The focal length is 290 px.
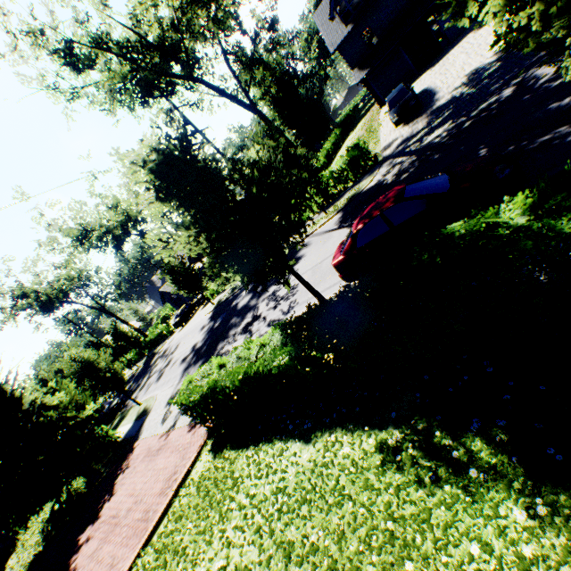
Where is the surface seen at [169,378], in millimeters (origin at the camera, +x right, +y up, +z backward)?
(-8418, -6740, -20641)

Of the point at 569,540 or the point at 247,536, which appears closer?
the point at 569,540

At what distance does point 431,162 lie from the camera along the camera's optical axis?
1175 cm

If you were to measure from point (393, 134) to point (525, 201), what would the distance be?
18836mm

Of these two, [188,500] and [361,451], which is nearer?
[361,451]

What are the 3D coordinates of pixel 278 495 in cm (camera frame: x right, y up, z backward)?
(-12, -388, -527)

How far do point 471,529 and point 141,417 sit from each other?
65.3 ft

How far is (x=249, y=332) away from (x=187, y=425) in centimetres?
478

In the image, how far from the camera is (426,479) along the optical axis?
12.0ft

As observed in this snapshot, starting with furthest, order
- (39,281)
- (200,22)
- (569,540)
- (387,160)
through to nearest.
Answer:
(39,281) → (200,22) → (387,160) → (569,540)

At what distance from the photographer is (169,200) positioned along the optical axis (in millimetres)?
6918

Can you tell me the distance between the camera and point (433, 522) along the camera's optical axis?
10.7ft

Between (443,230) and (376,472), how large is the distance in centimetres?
376

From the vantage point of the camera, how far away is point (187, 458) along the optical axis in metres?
9.45

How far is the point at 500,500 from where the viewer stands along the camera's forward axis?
296cm

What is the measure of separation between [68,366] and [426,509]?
23.1 meters

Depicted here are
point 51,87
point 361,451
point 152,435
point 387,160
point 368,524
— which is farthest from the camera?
point 51,87

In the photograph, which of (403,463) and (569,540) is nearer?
(569,540)

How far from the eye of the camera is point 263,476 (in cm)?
590

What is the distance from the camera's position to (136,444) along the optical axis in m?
15.3

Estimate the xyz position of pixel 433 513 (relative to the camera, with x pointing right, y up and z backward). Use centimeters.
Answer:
(168, -260, -326)

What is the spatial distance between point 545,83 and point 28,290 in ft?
162

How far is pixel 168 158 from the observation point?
6496 millimetres
